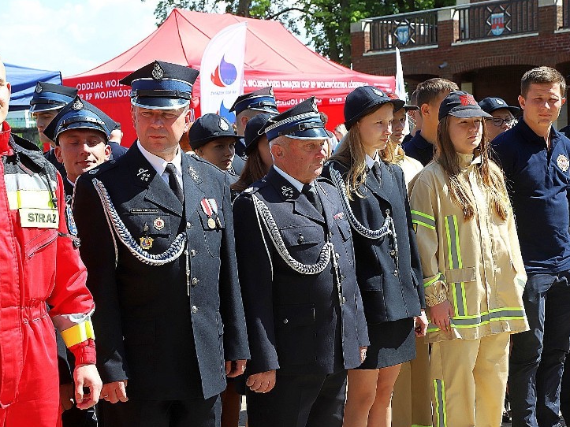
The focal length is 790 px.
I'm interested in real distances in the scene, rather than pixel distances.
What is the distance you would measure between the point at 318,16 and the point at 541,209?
28082 millimetres

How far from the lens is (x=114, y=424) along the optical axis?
3249 mm

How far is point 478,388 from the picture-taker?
462 centimetres

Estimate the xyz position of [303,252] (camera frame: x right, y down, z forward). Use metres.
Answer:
(0.09, 0.18, 3.67)

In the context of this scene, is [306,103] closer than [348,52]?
Yes

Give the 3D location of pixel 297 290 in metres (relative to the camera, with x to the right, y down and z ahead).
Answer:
(0.06, 0.36, 3.64)

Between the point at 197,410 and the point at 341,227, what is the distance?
1.18 m

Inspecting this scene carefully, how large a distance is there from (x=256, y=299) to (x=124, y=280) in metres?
0.65

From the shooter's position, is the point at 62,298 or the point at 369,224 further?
the point at 369,224

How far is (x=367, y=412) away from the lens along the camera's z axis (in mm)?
4224

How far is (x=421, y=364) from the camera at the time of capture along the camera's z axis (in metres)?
5.00

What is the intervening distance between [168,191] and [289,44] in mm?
11968

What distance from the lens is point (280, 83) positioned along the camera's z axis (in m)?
12.6

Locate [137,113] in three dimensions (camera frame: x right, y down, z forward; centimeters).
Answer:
(-63, -43, 335)

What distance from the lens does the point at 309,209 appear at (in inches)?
149

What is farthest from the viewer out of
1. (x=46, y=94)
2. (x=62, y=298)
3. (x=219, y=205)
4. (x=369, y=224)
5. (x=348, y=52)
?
(x=348, y=52)

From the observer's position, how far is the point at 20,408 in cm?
270

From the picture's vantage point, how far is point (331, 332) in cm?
368

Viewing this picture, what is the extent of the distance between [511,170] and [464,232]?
0.84 meters

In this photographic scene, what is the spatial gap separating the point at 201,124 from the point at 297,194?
1854 millimetres

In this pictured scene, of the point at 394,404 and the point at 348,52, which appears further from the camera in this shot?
the point at 348,52

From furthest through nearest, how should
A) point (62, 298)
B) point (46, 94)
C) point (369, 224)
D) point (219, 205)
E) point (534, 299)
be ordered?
point (46, 94) > point (534, 299) > point (369, 224) > point (219, 205) > point (62, 298)

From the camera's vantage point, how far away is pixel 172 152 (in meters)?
3.34
